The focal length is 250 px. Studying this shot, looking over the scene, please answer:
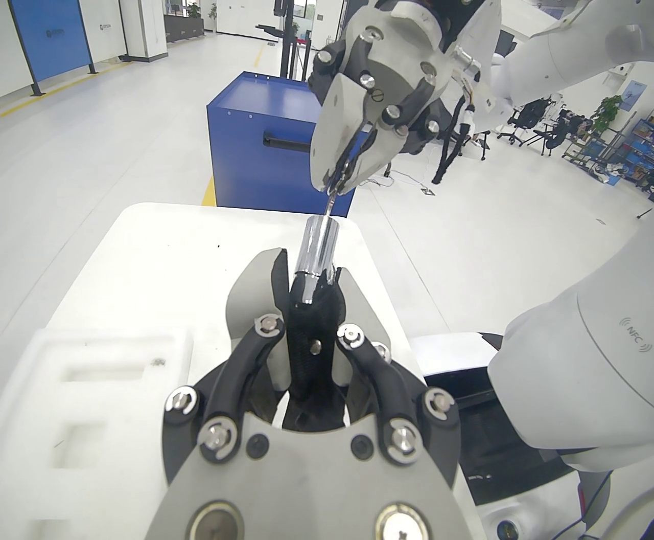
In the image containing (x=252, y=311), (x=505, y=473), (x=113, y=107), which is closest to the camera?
(x=252, y=311)

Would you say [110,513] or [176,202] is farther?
[176,202]

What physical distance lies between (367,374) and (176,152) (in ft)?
8.557

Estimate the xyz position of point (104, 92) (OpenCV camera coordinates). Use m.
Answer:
(-2.726, -2.381, 2.931)

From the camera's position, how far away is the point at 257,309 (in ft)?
0.320

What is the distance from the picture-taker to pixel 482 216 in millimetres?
2378

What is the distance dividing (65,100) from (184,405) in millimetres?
4396

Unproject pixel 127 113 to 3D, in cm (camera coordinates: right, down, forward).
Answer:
(-205.0, -178.0, 254.5)

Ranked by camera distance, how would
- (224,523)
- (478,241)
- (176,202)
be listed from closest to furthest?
(224,523), (176,202), (478,241)

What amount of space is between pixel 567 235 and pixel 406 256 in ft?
7.345

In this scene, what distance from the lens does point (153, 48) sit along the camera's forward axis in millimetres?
4372

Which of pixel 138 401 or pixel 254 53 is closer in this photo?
pixel 138 401

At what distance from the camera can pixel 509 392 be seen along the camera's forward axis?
14.31 inches

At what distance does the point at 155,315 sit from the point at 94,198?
1.679 metres

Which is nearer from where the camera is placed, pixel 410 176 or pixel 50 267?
pixel 50 267

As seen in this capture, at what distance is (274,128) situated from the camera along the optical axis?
0.591 metres

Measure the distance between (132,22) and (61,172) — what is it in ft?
15.257

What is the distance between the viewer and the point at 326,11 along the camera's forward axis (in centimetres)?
429.3

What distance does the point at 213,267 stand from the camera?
1.626 feet

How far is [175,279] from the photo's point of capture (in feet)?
1.498

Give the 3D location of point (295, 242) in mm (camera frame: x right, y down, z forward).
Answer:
(-42, -79, 599)

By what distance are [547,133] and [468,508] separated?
7320 millimetres

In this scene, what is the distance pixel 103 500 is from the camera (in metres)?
0.211
